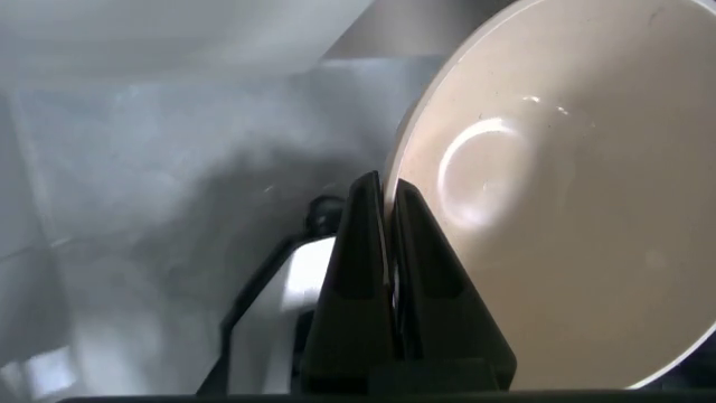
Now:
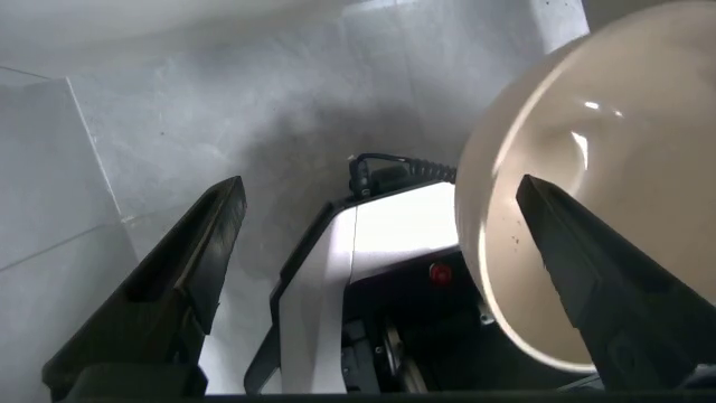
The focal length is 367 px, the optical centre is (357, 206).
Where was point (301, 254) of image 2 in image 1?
[258, 285]
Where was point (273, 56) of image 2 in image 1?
[237, 97]
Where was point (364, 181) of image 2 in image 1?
[322, 219]
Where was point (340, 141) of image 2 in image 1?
[292, 181]
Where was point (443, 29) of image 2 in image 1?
[390, 93]
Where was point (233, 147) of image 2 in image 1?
[187, 177]
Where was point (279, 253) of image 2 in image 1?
[221, 285]
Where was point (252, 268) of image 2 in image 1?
[191, 299]
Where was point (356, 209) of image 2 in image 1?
[314, 244]
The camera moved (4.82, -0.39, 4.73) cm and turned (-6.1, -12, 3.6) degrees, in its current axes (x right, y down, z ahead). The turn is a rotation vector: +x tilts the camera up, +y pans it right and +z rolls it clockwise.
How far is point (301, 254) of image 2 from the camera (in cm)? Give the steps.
Same point in image 1: (258, 285)
Lens distortion: small
Without the rotation = (258, 285) rotated by (6.1, 12, -3.6) degrees = (342, 246)
Parallax in x = 342 - 301 = 41 px
Pixels from centre = 342 - 357 = -15 px
Depth = (focal length × move right - pixels from centre × move ahead) / parallax = (367 × 4.82 - (-15) × 4.73) / 41 = (1768.94 - (-70.95)) / 41 = 1839.89 / 41 = 44.9 cm
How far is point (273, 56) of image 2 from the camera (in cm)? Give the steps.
Same point in image 1: (237, 97)
Lens distortion: small
Without the rotation = (237, 97) rotated by (6.1, 12, -3.6) degrees = (307, 65)
Parallax in x = 307 - 273 = 34 px
Pixels from centre = 307 - 357 = -50 px
Depth = (focal length × move right - pixels from centre × move ahead) / parallax = (367 × 4.82 - (-50) × 4.73) / 34 = (1768.94 - (-236.5)) / 34 = 2005.44 / 34 = 59.0 cm
